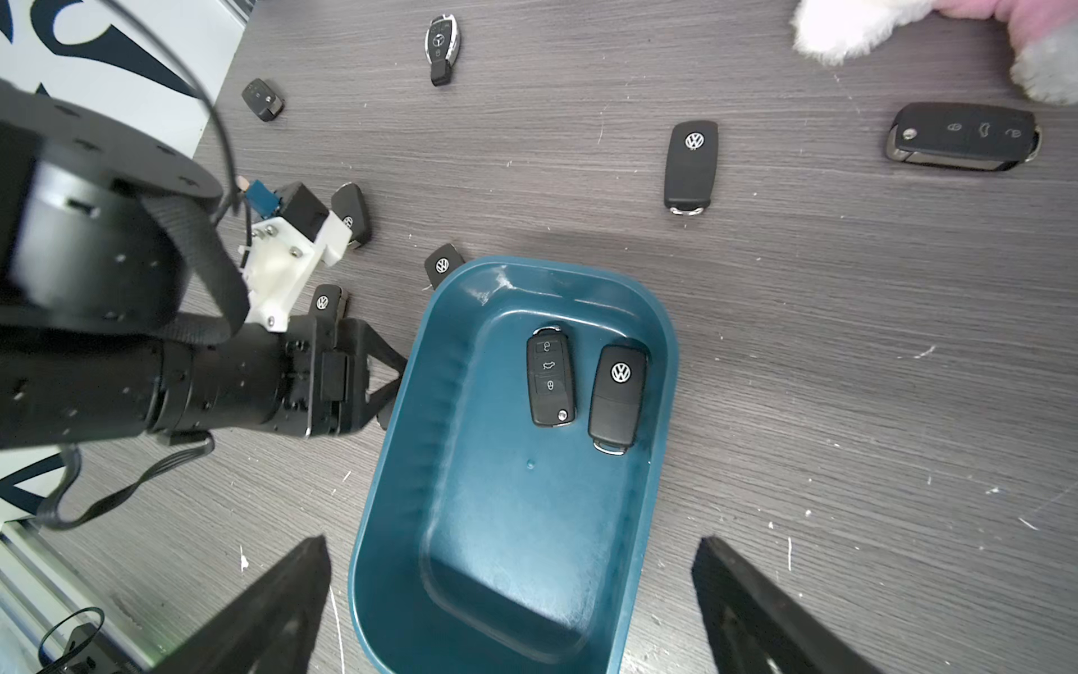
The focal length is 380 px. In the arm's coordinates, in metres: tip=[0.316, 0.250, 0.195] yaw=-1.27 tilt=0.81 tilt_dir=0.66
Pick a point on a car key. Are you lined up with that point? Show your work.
Car key: pixel (552, 396)
Going straight down, the gripper lands at: (615, 493)
Gap right in the picture: about -0.038 m
Gap up in the picture: about 0.060 m
Picture right, in the arm's axes = (cos(yaw), sin(yaw)) = (cos(-1.27), sin(-1.27)) = (0.296, -0.955)
Picture up, in the arm's axes = (-sin(yaw), cos(yaw)) = (0.955, 0.296)
Move = gap right * picture right + gap up * picture up = -0.038 * (0.296, -0.955) + 0.060 * (0.955, 0.296) = (0.046, 0.054) m
Target = tip + move = (0.316, 0.250) + (0.046, 0.054) = (0.362, 0.304) m
Length of the move = sqrt(0.046^2 + 0.054^2) = 0.071 m
Lined up (within 0.02 m)? 0.071 >= 0.02, so no
